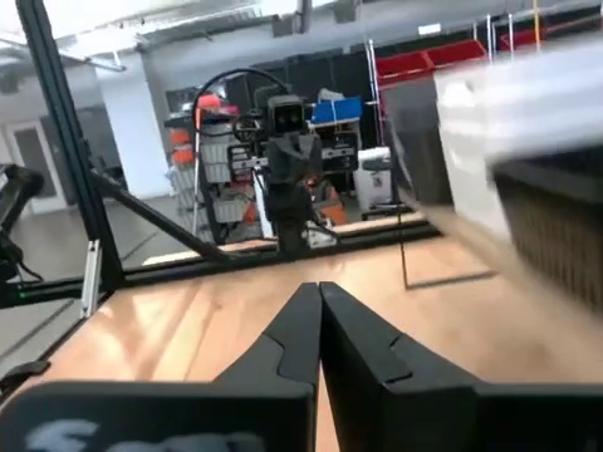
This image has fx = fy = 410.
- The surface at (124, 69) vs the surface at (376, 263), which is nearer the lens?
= surface at (376, 263)
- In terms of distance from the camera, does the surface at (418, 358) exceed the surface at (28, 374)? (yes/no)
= no
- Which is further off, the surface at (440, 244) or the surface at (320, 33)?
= surface at (320, 33)
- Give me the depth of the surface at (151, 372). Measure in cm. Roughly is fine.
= 47
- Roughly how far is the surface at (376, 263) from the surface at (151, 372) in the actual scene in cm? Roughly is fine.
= 38
